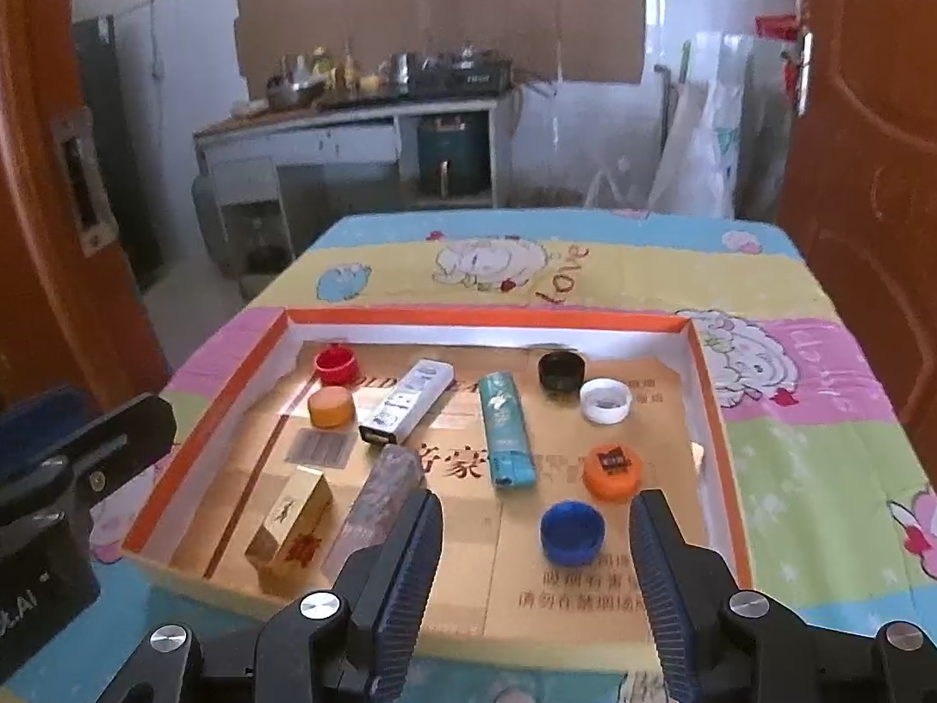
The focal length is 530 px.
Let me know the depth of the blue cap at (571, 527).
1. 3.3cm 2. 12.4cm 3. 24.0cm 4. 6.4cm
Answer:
3. 24.0cm
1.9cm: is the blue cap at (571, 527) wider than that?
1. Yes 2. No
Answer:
1. Yes
